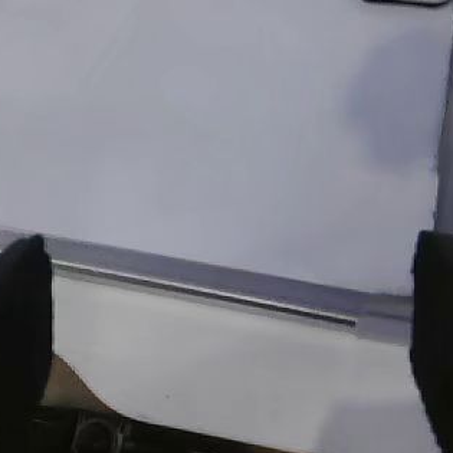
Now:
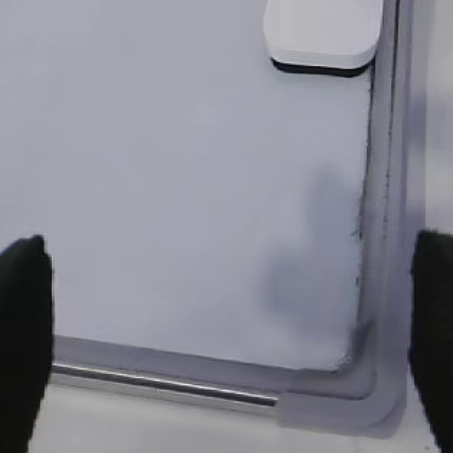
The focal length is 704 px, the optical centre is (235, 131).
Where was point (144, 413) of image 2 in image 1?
[239, 325]
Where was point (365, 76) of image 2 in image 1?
[450, 7]
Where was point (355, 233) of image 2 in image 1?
[433, 169]
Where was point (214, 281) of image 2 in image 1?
[299, 210]
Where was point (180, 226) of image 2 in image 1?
[266, 158]
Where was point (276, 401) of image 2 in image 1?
[355, 322]
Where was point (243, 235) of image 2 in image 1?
[325, 167]
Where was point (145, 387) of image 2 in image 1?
[240, 305]
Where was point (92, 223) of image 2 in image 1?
[185, 153]
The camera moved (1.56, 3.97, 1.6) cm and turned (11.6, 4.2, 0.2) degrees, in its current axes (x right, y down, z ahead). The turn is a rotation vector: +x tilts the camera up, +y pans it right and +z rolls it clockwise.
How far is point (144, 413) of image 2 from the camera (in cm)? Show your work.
Same point in image 1: (239, 325)
Lens distortion: small
Corrected for the turn = (239, 325) rotated by (-11.6, -4.2, -0.2) degrees = (186, 491)
Parallax in y = 491 − 413 = 78 px
Pixels from centre = 491 − 131 = 360 px
Depth = (focal length × move down − pixels from centre × move ahead) ÷ parallax = (704 × 3.97 − 360 × 1.6) ÷ 78 = (2794.88 − 576) ÷ 78 = 2218.88 ÷ 78 = 28.4 cm
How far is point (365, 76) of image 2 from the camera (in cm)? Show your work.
Same point in image 1: (450, 7)
Lens distortion: small
Corrected for the turn = (450, 7) rotated by (-11.6, -4.2, -0.2) degrees = (392, 151)
Parallax in y = 151 − 76 = 75 px
Pixels from centre = 151 − 131 = 20 px
Depth = (focal length × move down − pixels from centre × move ahead) ÷ parallax = (704 × 3.97 − 20 × 1.6) ÷ 75 = (2794.88 − 32) ÷ 75 = 2762.88 ÷ 75 = 36.8 cm
